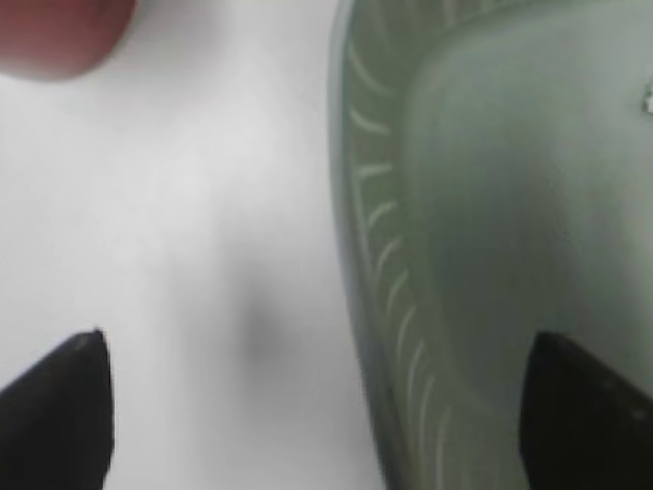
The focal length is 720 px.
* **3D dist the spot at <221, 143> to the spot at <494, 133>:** 75 millimeters
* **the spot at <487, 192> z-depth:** 196 millimeters
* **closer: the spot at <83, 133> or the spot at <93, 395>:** the spot at <93, 395>
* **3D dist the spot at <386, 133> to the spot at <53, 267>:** 103 millimeters
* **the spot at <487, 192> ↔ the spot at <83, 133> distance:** 114 millimeters
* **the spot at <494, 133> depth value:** 193 millimeters
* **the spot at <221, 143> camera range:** 202 millimeters
